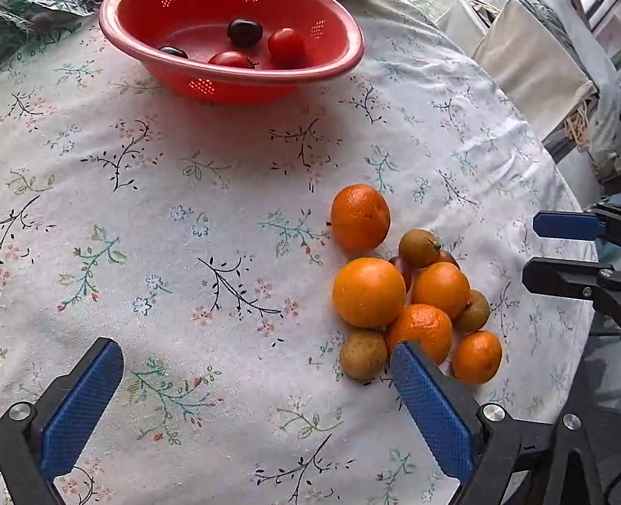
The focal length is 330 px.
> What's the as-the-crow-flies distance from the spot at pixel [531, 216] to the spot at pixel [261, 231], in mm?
Roughly 303 millimeters
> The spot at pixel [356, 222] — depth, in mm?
Roughly 179 millimeters
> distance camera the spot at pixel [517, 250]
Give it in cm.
Roughly 26.2 centimeters
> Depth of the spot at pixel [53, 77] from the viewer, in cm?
Roughly 16.8 centimeters
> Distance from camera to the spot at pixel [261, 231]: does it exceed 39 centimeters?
No
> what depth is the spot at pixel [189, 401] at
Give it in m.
Roughly 0.136 meters
